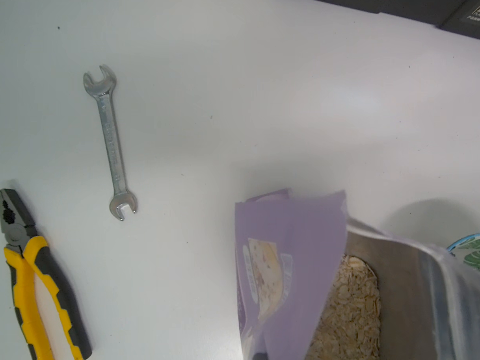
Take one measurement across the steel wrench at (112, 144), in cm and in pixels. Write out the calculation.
True size: about 12.3 cm
Edges: (99, 81), (125, 204)
Size in pixels = sqrt((125 - 99)^2 + (204 - 81)^2) = 126 px
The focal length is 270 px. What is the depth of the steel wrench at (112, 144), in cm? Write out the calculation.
Distance from the camera = focal length * true size / size in pixels = 270 * 12.3 / 126 = 26.4 cm
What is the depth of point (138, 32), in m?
0.283
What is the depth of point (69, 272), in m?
0.275
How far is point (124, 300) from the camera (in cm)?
27.8
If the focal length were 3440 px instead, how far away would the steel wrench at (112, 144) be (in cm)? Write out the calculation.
Distance from the camera = focal length * true size / size in pixels = 3440 * 12.3 / 126 = 335.8 cm
